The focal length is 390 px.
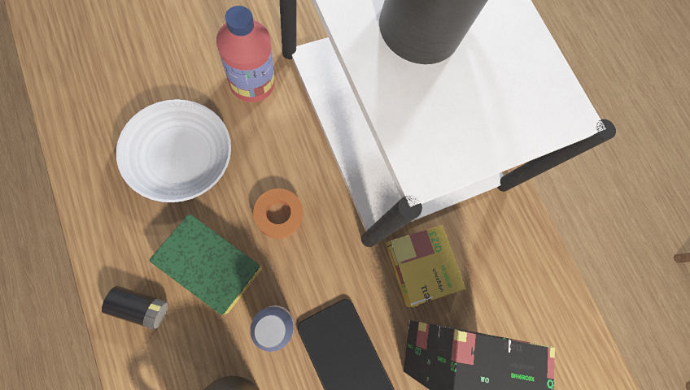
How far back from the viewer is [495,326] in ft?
1.699

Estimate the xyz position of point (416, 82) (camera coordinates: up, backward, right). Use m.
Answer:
(0.107, -0.368, 0.067)

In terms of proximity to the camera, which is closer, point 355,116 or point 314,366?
point 314,366

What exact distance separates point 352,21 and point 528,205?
0.371 metres

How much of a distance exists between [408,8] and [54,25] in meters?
0.523

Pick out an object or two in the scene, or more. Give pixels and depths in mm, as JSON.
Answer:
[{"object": "bottle", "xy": [272, 328], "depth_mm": 389}, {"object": "sponge", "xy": [206, 264], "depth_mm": 458}, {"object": "box", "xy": [475, 360], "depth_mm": 348}]

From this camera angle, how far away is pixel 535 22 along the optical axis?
15.91 inches

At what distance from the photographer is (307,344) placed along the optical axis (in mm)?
476

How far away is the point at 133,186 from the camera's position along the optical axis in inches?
18.94

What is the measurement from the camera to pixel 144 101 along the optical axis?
537 mm

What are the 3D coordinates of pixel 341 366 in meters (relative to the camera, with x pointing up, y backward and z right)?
(-0.209, -0.474, -0.004)

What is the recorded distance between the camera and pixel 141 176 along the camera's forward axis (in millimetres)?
499

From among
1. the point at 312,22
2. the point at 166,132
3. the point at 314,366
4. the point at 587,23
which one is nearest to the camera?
the point at 314,366

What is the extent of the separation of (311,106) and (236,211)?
7.26 inches

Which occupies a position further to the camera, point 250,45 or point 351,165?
point 351,165

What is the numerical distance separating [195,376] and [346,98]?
0.409m

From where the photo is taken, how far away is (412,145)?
352mm

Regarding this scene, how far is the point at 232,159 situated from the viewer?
1.743ft
